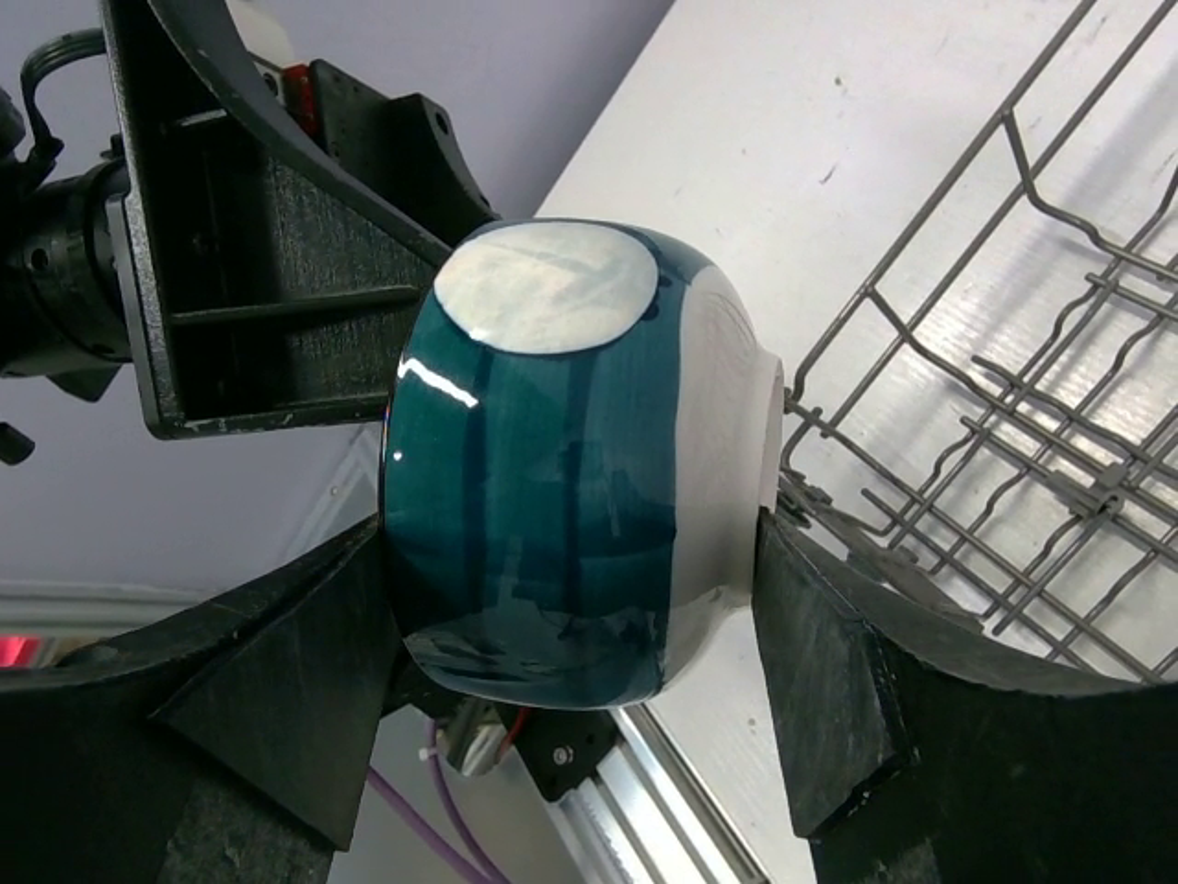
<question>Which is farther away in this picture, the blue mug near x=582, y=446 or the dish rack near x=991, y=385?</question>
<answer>The dish rack is farther.</answer>
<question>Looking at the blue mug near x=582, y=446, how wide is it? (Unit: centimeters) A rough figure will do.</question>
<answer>Just about 8 centimeters.</answer>
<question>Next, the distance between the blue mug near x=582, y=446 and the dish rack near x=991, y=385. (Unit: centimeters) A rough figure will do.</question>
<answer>About 30 centimeters, straight-line.</answer>
